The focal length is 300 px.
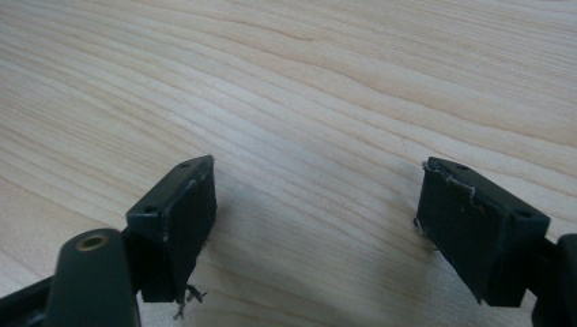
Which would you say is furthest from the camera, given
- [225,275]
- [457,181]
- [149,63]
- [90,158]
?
[149,63]

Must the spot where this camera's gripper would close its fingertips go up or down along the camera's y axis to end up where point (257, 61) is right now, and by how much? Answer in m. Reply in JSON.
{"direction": "up", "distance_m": 0.056}

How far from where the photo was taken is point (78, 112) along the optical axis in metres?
0.129

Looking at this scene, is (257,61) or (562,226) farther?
(257,61)

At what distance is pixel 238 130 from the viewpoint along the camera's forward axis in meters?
0.124

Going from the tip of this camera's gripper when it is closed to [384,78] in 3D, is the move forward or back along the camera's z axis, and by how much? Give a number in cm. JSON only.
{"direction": "forward", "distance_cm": 2.6}

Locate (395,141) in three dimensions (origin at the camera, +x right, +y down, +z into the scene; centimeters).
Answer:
(4.4, -0.9, 12.2)

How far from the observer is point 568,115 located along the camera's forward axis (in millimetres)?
129

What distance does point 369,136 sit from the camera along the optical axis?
123 millimetres

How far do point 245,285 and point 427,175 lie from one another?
6.6 centimetres

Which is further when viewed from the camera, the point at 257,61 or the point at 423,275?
the point at 257,61

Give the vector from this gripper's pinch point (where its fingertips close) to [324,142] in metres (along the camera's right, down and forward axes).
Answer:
(0.006, -0.015, 0.010)

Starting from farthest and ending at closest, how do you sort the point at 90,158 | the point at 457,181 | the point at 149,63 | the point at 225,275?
the point at 149,63 > the point at 90,158 > the point at 225,275 > the point at 457,181

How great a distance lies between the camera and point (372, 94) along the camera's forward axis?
0.134 meters

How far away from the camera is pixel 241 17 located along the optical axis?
0.159 metres

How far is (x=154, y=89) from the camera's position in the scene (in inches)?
5.31

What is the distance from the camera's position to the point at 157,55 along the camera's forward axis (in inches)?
5.72

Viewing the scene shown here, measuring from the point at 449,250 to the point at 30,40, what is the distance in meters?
0.207

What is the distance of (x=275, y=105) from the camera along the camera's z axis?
0.429 feet

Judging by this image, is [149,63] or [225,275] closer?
[225,275]

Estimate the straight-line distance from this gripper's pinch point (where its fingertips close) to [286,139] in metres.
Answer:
0.021

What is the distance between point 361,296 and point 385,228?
0.025 metres

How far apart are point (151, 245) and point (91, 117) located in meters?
0.093

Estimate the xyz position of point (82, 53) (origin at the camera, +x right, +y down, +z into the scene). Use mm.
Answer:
(-102, -54, 146)

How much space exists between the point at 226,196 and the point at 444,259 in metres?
0.079

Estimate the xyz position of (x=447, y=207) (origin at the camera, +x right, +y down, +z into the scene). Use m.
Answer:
(0.042, 0.012, 0.078)

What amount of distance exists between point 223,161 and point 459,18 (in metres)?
0.147
